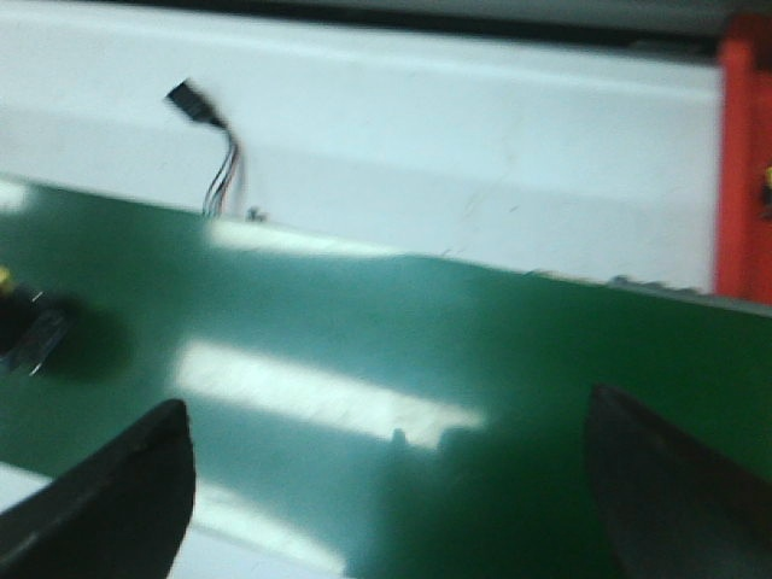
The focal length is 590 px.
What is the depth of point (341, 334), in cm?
26.3
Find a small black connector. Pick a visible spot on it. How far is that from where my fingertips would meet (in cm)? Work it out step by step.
Where the fingertips would meet: at (393, 437), depth ~ 11.7 cm
Small black connector: at (183, 95), depth ~ 38.0 cm
Ahead = object depth - fingertip depth = 38.0 - 11.7 = 26.3 cm
Right of the fingertips ~ -13.3 cm
Down from the fingertips ~ -14.8 cm
Straight-line distance = sqrt(ahead**2 + right**2 + down**2) = sqrt(26.3**2 + (-13.3)**2 + (-14.8)**2) = 33.0 cm
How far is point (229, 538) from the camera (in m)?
0.25
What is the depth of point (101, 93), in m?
0.40
